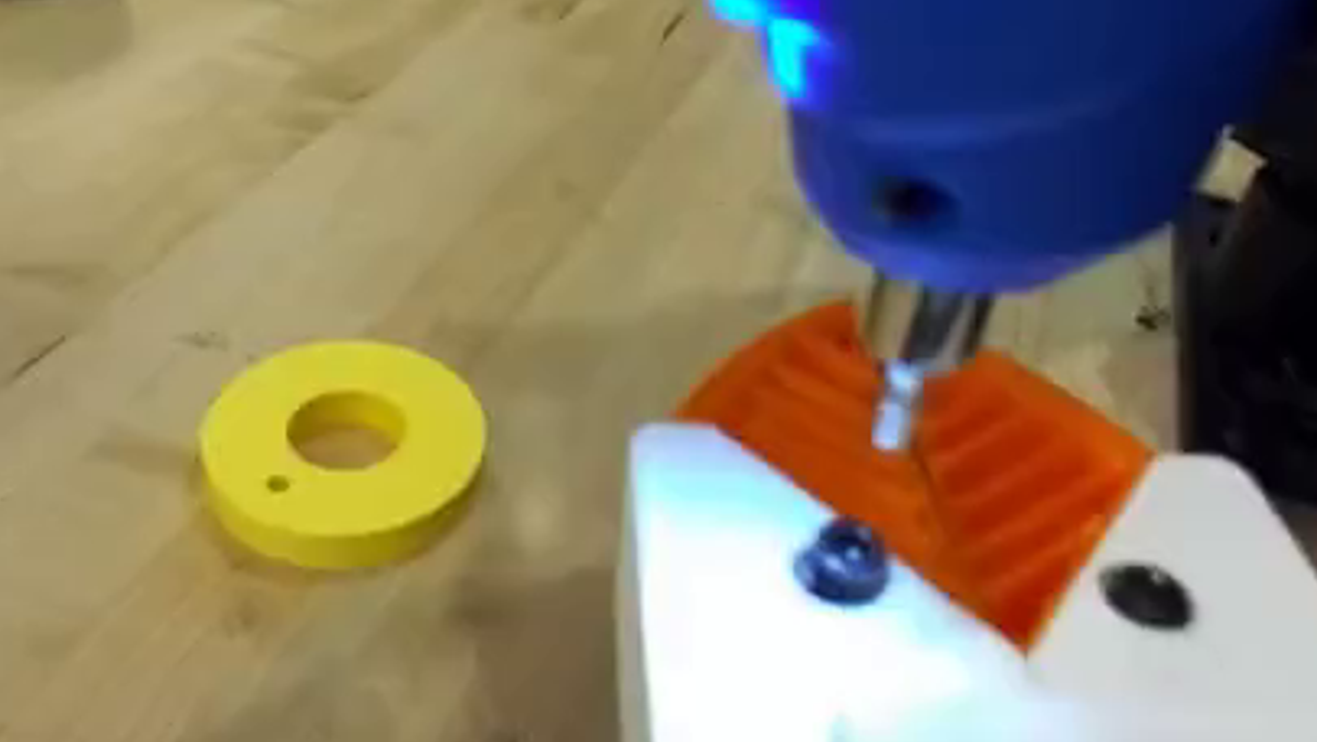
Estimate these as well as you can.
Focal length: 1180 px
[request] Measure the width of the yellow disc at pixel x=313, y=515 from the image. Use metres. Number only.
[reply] 0.084
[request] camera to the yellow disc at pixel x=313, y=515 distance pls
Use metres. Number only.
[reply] 0.346
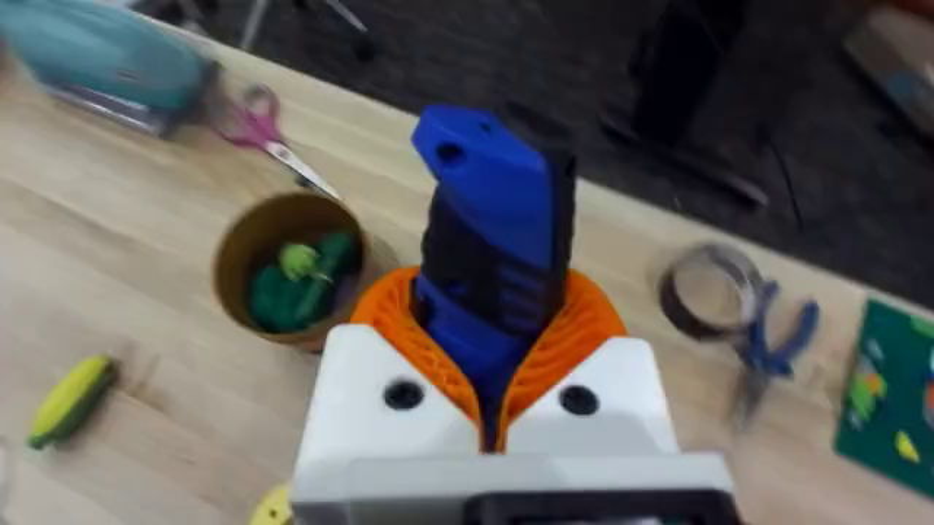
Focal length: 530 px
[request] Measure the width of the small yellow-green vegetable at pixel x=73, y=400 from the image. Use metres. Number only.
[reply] 0.039
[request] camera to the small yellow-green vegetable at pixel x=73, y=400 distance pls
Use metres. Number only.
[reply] 0.498
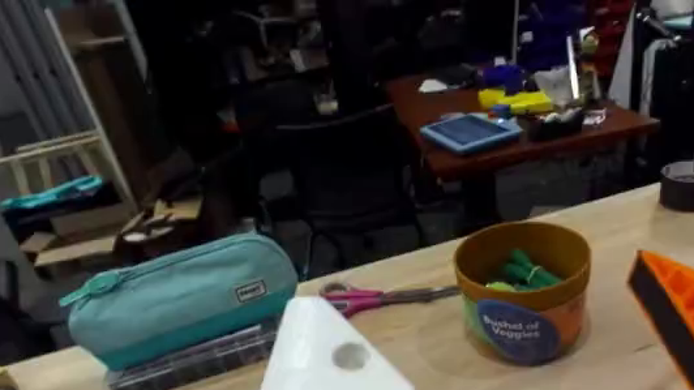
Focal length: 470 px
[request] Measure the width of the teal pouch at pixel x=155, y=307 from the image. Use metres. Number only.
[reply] 0.104
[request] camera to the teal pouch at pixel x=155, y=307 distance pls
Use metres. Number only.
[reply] 0.520
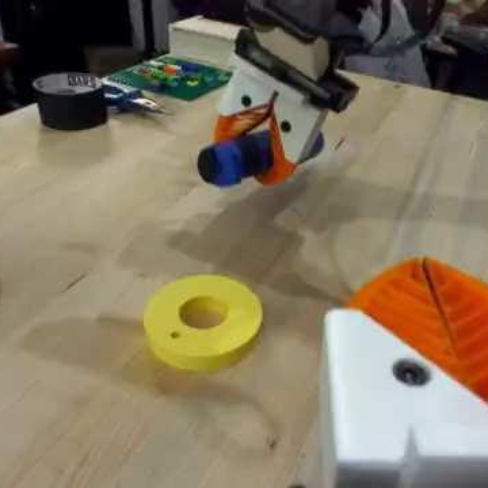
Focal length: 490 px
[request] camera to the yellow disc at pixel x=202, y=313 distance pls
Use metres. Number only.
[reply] 0.391
